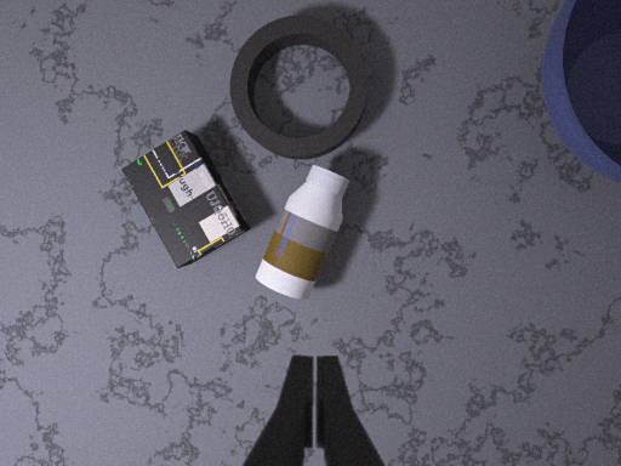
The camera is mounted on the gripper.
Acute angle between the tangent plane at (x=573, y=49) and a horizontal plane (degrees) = 44
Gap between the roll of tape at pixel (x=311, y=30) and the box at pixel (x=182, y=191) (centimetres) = 3.7
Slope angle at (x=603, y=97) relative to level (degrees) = 0
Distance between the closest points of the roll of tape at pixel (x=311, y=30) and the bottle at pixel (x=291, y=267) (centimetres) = 0.7
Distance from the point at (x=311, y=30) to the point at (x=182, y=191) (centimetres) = 15.1
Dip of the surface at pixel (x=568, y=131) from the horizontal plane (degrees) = 84
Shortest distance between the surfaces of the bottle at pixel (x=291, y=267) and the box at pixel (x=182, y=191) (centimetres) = 2.1
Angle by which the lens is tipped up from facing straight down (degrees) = 6
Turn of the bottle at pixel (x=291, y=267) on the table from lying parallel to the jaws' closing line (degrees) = 67
